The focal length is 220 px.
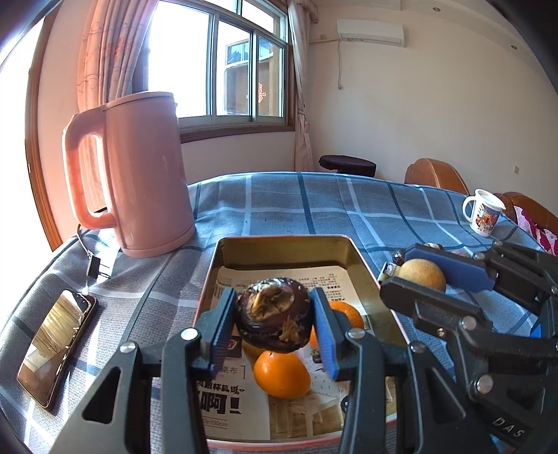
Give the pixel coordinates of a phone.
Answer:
[55,349]

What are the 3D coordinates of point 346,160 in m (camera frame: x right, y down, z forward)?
(0.759, -0.813, 2.005)

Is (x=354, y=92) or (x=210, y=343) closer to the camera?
(x=210, y=343)

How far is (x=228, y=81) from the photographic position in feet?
4.223

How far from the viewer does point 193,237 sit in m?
0.322

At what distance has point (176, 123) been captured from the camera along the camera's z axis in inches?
10.09

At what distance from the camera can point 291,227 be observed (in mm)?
343

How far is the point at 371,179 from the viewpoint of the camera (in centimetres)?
42.6

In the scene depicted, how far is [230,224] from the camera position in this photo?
0.341 meters

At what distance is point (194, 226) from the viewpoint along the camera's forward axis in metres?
0.341

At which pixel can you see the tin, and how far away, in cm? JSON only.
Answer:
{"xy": [352, 258], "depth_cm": 22.3}

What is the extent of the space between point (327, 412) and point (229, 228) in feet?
0.926

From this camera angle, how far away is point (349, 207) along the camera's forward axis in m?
0.382

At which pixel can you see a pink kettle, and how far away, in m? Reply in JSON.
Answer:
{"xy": [139, 174], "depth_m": 0.228}

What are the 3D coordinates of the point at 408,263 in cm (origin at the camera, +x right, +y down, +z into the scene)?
(7.1, 1.3, 9.5)

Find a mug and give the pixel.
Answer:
(483, 212)

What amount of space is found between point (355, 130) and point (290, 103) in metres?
0.813

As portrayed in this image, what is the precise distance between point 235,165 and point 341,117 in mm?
1520

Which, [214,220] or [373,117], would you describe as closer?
[214,220]

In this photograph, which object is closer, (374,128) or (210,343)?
(210,343)

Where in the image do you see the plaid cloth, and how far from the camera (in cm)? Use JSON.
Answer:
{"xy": [279, 210], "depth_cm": 36.9}

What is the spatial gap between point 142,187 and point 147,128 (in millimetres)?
78
